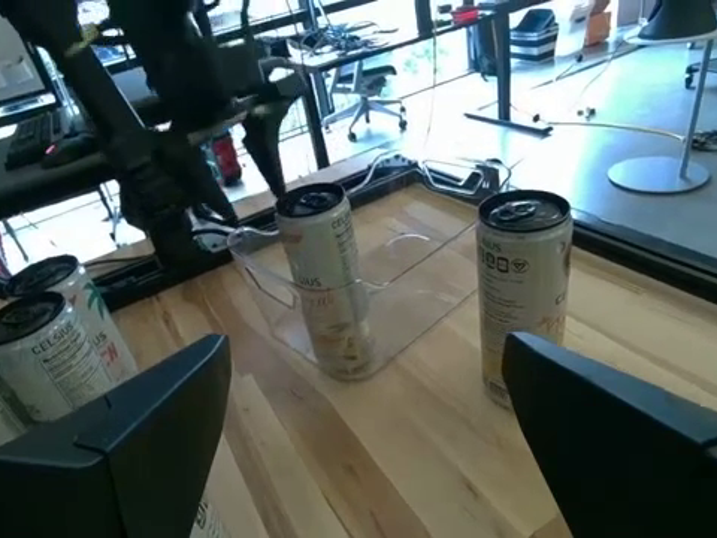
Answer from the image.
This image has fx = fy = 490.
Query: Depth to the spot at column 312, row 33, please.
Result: 102 in
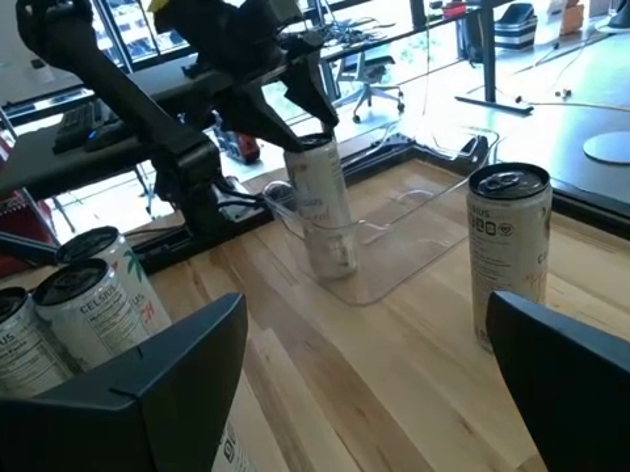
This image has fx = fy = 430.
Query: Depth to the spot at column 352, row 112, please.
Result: 137 in
